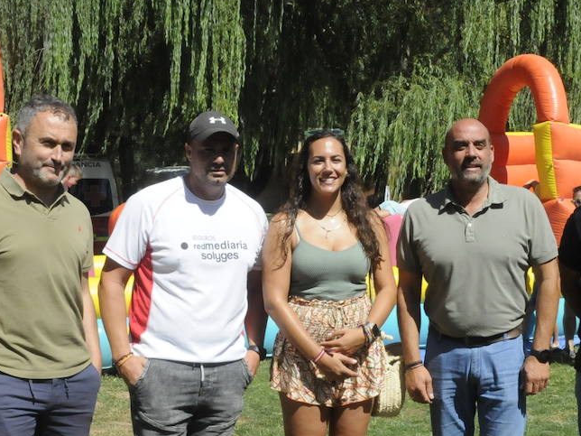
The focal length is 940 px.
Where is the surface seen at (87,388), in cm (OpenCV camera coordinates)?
(-72, 61, 334)

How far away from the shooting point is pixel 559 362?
8601 mm

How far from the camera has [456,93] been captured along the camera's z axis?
1233cm

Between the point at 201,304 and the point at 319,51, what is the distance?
33.9 feet

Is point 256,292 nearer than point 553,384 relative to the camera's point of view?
Yes

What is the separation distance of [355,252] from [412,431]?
2.95 metres

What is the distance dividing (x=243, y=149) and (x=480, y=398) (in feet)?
32.8

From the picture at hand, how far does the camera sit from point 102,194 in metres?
22.2

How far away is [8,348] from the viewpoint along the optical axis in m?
3.19

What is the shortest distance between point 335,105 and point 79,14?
3768 millimetres

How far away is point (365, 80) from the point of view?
13.3 m

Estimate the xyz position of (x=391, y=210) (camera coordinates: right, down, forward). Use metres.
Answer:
(0.99, -0.07, 9.17)

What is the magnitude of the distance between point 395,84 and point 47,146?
982 centimetres

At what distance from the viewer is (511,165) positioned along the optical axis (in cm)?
1082

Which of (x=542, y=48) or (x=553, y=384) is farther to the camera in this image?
(x=542, y=48)

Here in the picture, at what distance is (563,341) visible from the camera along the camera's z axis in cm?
938

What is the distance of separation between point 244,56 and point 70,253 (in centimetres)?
977

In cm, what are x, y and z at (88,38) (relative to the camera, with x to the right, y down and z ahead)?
(-279, -249, 1352)

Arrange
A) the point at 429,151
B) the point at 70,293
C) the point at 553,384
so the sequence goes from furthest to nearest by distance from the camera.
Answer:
the point at 429,151
the point at 553,384
the point at 70,293

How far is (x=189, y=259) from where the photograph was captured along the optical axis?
11.4 ft

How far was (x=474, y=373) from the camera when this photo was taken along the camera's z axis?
3666 mm

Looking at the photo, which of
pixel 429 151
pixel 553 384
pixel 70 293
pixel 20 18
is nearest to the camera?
pixel 70 293

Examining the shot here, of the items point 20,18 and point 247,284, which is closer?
point 247,284
